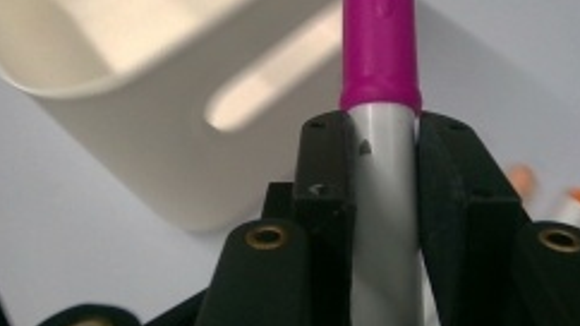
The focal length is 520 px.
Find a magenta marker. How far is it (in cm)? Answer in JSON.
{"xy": [382, 99], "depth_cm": 10.5}
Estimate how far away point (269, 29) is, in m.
0.20
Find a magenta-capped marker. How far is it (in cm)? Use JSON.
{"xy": [377, 41], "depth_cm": 11.5}
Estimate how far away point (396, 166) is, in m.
0.10
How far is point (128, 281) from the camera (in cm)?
28.2
